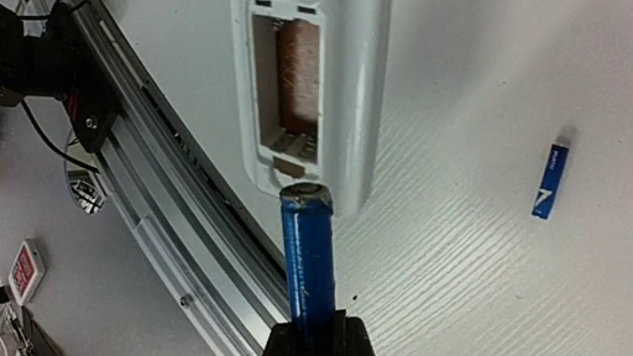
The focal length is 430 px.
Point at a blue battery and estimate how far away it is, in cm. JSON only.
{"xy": [305, 203], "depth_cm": 8.7}
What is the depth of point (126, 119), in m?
0.380
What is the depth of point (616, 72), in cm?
20.0
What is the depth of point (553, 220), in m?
0.217
